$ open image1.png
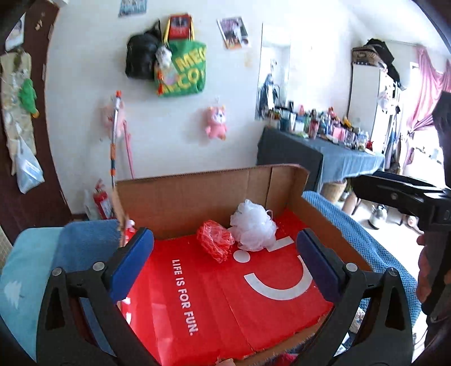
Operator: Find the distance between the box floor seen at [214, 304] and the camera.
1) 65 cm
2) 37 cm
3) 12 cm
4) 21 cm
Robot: 4)
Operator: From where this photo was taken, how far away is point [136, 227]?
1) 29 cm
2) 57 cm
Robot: 1)
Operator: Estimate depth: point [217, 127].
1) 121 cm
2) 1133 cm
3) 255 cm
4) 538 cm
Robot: 1)
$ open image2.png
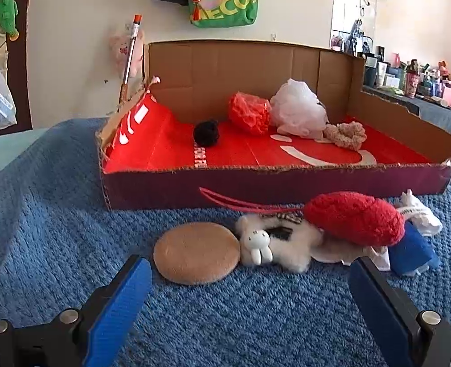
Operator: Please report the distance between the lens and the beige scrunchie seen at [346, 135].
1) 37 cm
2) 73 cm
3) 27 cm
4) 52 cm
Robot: 1)
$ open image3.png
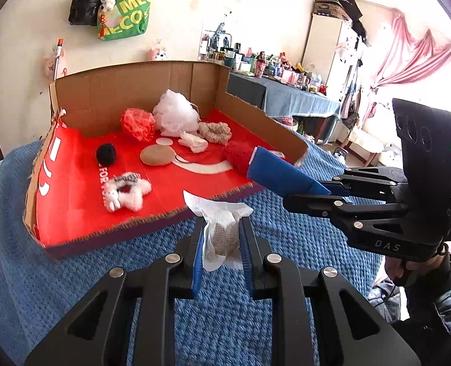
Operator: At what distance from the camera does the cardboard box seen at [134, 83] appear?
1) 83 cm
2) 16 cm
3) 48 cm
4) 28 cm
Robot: 4)
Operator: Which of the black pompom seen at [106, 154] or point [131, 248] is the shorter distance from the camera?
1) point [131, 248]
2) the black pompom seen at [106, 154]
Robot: 1)
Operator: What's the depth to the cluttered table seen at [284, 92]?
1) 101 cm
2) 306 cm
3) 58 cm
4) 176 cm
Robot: 1)
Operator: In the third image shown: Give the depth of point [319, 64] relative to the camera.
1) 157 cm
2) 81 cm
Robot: 1)
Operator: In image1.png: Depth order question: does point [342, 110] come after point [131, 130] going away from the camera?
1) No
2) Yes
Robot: 2)
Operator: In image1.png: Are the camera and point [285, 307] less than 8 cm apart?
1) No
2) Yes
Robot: 1)
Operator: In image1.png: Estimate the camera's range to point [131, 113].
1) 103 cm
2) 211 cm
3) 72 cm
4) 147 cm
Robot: 1)
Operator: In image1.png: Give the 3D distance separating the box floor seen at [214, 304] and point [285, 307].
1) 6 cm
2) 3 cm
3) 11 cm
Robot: 3)
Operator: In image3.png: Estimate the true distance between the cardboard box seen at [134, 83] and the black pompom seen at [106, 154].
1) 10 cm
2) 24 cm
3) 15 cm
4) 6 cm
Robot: 3)
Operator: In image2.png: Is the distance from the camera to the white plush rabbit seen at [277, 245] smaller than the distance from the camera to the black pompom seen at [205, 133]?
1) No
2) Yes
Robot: 2)
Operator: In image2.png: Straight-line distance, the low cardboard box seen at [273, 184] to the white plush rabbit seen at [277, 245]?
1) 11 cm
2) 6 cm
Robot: 2)
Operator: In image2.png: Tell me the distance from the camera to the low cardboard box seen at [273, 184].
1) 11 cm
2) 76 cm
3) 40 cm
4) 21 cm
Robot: 4)
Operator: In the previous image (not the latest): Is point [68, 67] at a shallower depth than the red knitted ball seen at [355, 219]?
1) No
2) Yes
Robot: 1)
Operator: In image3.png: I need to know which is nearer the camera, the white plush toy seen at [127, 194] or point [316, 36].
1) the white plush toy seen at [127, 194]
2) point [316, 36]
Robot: 1)
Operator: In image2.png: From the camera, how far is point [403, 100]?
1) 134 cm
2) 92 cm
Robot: 2)
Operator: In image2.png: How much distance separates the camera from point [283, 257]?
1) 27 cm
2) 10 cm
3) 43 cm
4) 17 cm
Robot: 4)
